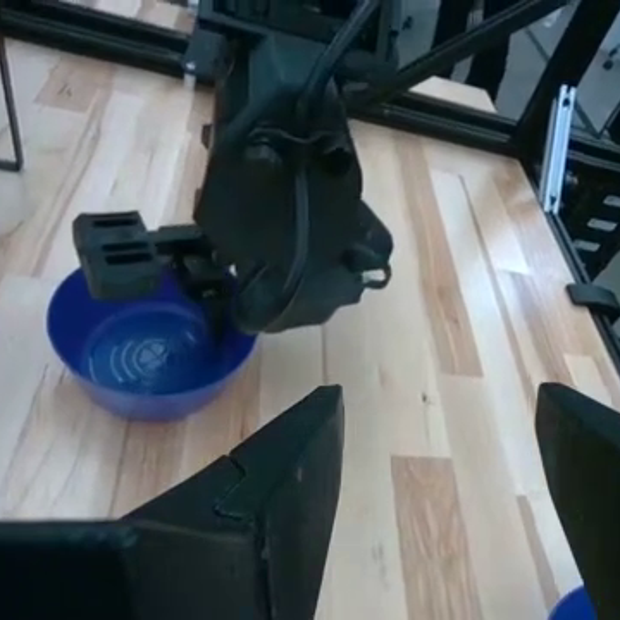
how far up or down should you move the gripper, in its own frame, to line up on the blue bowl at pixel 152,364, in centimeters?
down 10.2
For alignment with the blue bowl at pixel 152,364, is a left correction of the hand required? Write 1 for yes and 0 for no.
1
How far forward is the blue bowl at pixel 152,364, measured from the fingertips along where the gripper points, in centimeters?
24.1
